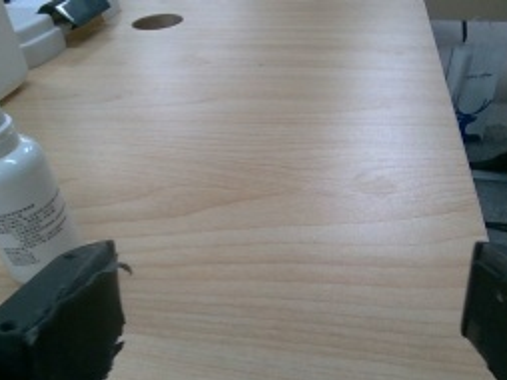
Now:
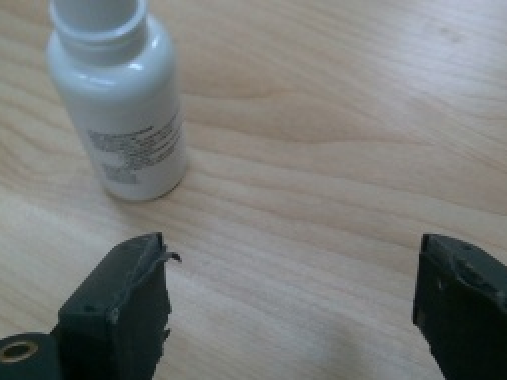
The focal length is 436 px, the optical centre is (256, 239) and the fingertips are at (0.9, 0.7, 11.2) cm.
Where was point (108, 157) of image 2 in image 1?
[6, 238]
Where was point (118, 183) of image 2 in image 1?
[22, 265]
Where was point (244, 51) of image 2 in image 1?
[129, 173]
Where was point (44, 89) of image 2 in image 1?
out of view
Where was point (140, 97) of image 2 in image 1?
[16, 179]
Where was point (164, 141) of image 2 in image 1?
[50, 218]
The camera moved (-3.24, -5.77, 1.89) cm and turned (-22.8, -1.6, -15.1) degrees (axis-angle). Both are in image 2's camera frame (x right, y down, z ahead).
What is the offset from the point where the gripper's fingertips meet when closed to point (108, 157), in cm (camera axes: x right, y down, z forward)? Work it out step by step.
In image 1: (6, 238)
Lens distortion: small
With the camera's turn undone = (6, 238) rotated by (22.8, 1.6, 15.1) degrees = (28, -16)
Disparity in y = -16 - 157 = -173 px
Pixels from centre = -16 - 239 = -255 px
Depth = (focal length * move down - pixels from centre * move ahead) / disparity = (436 * (-5.77) - (-255) * 1.89) / (-173) = (-2515.72 - (-481.95)) / (-173) = -2033.77 / (-173) = 11.8 cm
Right of the camera = (x - centre x) * depth / focal length = (108 - 256) * 11.8 / 436 = -4.0 cm
Down from the camera = (y - centre y) * depth / focal length = (157 - 239) * 11.8 / 436 = -2.2 cm
Offset = (right, down, depth) - fingertips = (-4.0, -2.2, 11.8) - (0.9, 0.7, 11.2) = (-4.9, -2.9, 0.6) cm
Between the fingers? no
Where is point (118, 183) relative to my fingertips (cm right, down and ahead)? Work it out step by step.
In image 1: (22, 265)
Lens distortion: small
With the camera's turn undone = (22, 265) rotated by (22.8, 1.6, 15.1) degrees = (43, 21)
Disparity in y = 21 - 183 = -162 px
Pixels from centre = 21 - 239 = -218 px
Depth = (focal length * move down - pixels from centre * move ahead) / disparity = (436 * (-5.77) - (-218) * 1.89) / (-162) = (-2515.72 - (-412.02)) / (-162) = -2103.7 / (-162) = 13.0 cm
Right of the camera = (x - centre x) * depth / focal length = (118 - 256) * 13.0 / 436 = -4.1 cm
Down from the camera = (y - centre y) * depth / focal length = (183 - 239) * 13.0 / 436 = -1.7 cm
Offset = (right, down, depth) - fingertips = (-4.1, -1.7, 13.0) - (0.9, 0.7, 11.2) = (-5.0, -2.4, 1.8) cm
Between the fingers? no
